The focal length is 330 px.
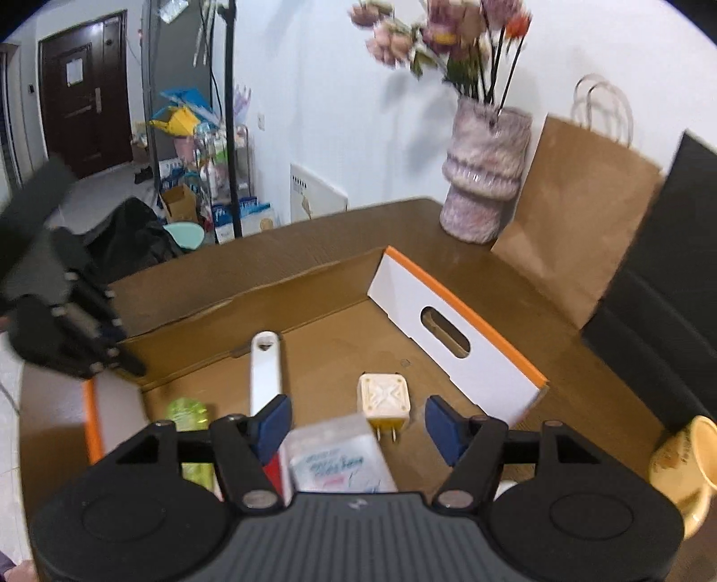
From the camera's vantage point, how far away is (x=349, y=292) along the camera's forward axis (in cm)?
38.1

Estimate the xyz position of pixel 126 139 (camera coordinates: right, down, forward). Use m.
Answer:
(-2.878, -2.280, 2.873)

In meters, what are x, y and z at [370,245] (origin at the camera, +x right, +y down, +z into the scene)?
(0.016, -0.122, 0.507)

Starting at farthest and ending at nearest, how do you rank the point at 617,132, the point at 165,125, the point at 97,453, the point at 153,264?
the point at 165,125 → the point at 153,264 → the point at 617,132 → the point at 97,453

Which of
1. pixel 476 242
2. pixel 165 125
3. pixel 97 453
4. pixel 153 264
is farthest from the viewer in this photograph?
pixel 165 125

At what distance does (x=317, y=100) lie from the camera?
93.3 cm

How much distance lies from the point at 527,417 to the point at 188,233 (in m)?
1.775

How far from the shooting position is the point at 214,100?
185.6 cm

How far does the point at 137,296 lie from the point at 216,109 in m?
2.125

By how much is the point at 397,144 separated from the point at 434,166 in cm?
13.7

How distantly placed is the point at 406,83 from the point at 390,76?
2.49 inches

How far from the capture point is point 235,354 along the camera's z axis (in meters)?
0.324

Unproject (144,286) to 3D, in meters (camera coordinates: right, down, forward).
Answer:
(-0.302, -0.052, 0.395)

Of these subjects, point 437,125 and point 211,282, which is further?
point 437,125

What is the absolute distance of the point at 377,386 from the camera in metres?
0.278

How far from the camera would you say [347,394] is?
0.309 m

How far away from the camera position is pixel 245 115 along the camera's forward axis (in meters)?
1.513

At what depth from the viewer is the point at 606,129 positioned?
332mm

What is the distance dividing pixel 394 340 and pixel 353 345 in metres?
0.045

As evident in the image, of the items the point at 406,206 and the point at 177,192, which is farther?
the point at 177,192

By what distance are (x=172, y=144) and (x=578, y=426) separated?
2950mm

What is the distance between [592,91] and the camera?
0.317m

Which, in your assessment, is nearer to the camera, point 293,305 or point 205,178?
point 293,305
